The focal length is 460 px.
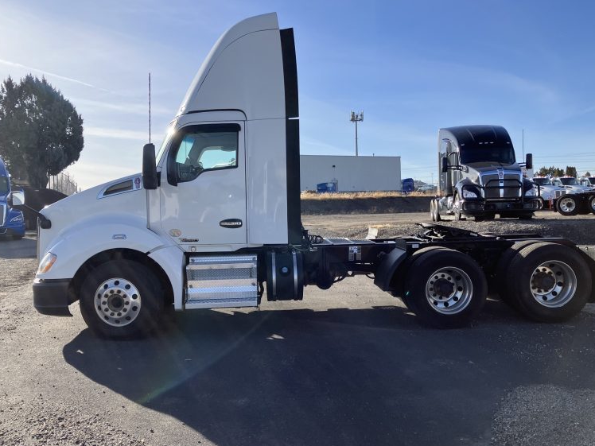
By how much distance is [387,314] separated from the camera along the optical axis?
694 centimetres

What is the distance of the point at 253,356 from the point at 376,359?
4.46 ft

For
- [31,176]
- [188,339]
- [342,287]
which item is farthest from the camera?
[31,176]

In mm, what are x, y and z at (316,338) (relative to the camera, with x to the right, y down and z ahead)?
(236, 1452, 5755)

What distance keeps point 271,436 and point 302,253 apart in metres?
3.26

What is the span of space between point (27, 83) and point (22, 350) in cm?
3874

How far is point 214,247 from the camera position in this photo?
241 inches

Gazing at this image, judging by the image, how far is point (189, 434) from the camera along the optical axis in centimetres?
343

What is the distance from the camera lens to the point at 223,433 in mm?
3434

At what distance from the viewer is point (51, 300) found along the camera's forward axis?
5531 mm

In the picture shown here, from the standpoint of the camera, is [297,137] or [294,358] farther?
[297,137]

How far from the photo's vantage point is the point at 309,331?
6.04m

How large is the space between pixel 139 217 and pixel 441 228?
4.75 m

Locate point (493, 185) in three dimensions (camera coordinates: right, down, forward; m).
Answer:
(6.03, -1.15, 14.06)

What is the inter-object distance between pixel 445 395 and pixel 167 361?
9.50ft

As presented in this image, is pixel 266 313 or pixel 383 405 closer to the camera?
pixel 383 405

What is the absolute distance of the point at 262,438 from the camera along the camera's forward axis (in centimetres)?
336

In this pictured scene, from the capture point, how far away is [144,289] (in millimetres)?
5615

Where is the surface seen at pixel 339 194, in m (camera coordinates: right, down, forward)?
(4.22, -2.89, 46.22)

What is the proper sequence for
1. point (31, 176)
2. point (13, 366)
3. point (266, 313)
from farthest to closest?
point (31, 176), point (266, 313), point (13, 366)

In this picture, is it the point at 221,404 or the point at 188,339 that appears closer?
the point at 221,404

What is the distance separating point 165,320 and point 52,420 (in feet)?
9.62

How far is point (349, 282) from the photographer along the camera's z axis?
382 inches
